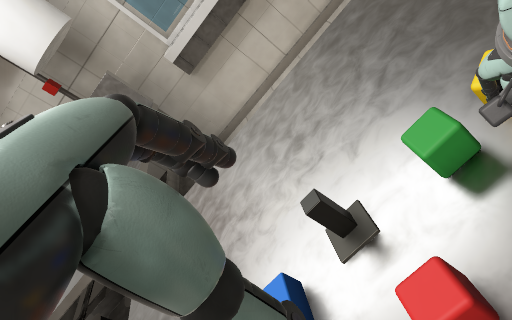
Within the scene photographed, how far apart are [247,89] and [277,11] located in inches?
30.92

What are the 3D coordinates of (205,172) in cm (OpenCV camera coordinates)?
(-2.5, 0.6, 18.3)

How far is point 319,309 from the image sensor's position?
1.874 feet

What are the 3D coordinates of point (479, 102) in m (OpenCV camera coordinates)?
(0.329, -0.085, 0.539)

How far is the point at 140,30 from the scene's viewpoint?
10.711 ft

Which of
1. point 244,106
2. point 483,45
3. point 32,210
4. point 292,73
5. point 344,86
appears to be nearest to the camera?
point 32,210

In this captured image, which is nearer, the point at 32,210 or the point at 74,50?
the point at 32,210

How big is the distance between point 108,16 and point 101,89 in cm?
72.3

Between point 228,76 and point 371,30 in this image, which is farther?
point 228,76

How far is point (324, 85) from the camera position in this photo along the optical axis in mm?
929

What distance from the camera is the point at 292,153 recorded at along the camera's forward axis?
2.881 ft

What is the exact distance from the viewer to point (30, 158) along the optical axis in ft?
0.22

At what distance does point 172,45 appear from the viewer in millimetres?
3220

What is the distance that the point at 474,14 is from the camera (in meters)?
0.64

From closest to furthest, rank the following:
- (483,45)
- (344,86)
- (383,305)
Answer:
(383,305), (483,45), (344,86)

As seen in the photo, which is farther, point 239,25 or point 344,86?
point 239,25

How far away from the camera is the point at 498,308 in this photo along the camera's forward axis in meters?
0.39

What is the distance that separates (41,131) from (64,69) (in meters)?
3.75

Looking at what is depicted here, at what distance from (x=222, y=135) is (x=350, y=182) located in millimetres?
3242

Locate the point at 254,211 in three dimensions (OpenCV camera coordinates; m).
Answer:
(-0.004, 0.123, 0.876)

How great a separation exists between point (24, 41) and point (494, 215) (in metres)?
2.95

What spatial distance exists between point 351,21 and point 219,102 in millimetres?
2803

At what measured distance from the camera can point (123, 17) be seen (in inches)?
125.61
